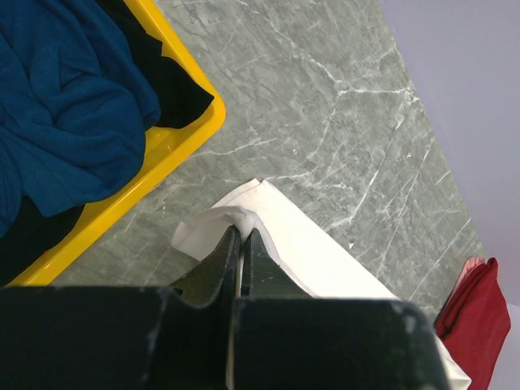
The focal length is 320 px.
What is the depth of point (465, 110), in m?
0.522
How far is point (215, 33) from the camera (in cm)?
33.3
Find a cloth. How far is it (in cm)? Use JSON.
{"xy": [474, 321], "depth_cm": 66.6}
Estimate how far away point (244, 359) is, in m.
0.030
